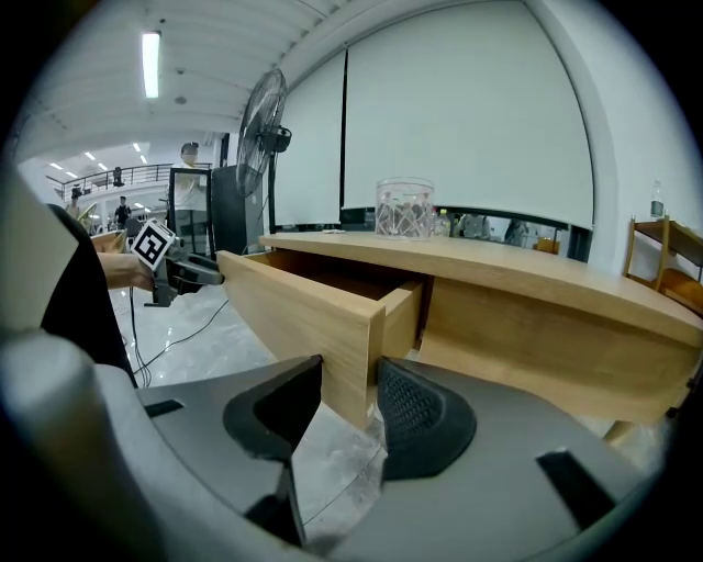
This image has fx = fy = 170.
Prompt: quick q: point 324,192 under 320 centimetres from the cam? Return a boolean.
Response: True

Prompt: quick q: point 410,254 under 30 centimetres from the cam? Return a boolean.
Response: True

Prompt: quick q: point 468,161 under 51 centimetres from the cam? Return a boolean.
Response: False

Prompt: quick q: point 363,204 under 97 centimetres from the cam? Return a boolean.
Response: False

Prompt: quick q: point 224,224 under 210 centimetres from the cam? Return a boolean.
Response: True

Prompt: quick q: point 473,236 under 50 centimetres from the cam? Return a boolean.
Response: False

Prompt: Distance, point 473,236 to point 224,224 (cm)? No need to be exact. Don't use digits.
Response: One hundred ninety-five centimetres.

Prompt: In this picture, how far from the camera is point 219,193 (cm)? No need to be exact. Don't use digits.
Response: One hundred thirteen centimetres.

